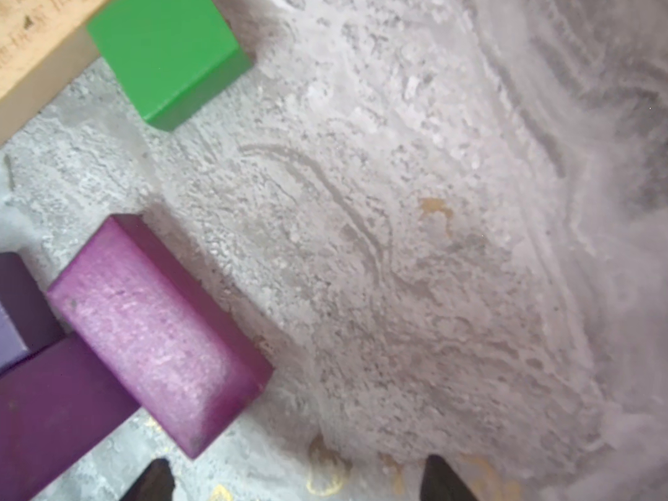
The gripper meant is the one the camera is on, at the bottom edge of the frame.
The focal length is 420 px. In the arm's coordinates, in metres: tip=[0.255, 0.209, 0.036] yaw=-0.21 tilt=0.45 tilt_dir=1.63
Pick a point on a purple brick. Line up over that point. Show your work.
Purple brick: at (159, 324)
Spot straight below the gripper: (303, 429)
Error right in the image ~ -0.037 m
Error up in the image ~ 0.030 m
Image right, in the arm's axes = (cos(yaw), sin(yaw)) = (cos(-0.21), sin(-0.21)) = (0.978, -0.208)
Image up, in the arm's axes = (-sin(yaw), cos(yaw)) = (0.208, 0.978)
Move = error right * image right + error up * image up = -0.037 * (0.978, -0.208) + 0.030 * (0.208, 0.978) = (-0.030, 0.037) m
Goal = tip + move = (0.255, 0.209) + (-0.030, 0.037) = (0.225, 0.246) m
Distance to move = sqrt((-0.030)**2 + 0.037**2) = 0.048 m
Already lined up (within 0.02 m)? 0.048 >= 0.02, so no
